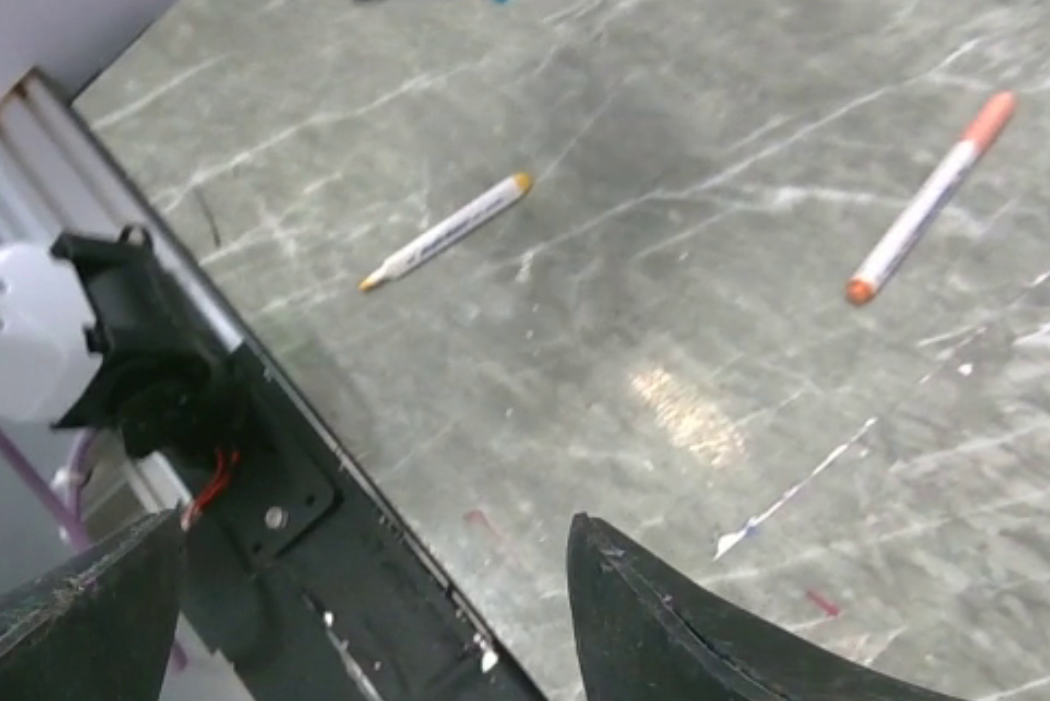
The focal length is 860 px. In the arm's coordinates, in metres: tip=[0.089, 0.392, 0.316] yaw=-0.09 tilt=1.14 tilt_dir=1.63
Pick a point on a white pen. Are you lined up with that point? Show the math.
White pen: pixel (511, 188)
Spot straight below the gripper: (582, 603)
Offset right in the image ≈ -0.026 m
Offset up in the image ≈ 0.226 m
Image right, in the arm's axes = (cos(yaw), sin(yaw)) = (cos(-0.09), sin(-0.09)) = (0.996, -0.090)
Image up, in the arm's axes = (-sin(yaw), cos(yaw)) = (0.090, 0.996)
Move = offset right · image right + offset up · image up = -0.026 · (0.996, -0.090) + 0.226 · (0.090, 0.996) = (-0.006, 0.227) m
Goal = tip + move = (0.089, 0.392) + (-0.006, 0.227) = (0.083, 0.619) m
Distance to move = √((-0.006)² + 0.227²) = 0.227 m
Lined up (within 0.02 m)? 0.227 ≥ 0.02, so no
